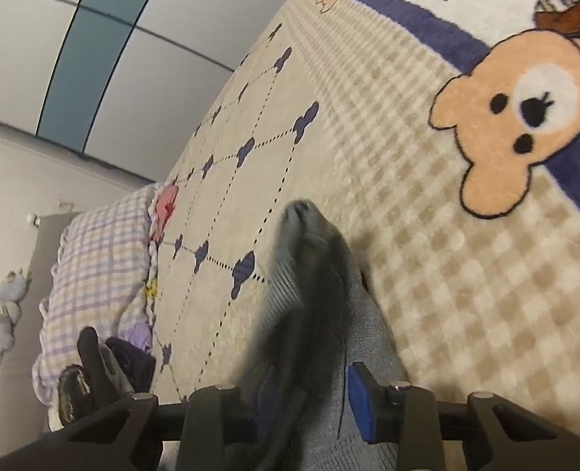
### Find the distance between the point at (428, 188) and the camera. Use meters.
About 0.240m.

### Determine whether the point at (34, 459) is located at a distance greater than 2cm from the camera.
Yes.

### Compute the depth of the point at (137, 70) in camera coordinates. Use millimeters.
About 1517mm.

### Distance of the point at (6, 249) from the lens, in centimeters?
About 125.1cm.

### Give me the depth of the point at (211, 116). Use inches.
About 43.9in.

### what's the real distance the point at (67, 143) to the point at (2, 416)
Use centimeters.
About 143.3cm.

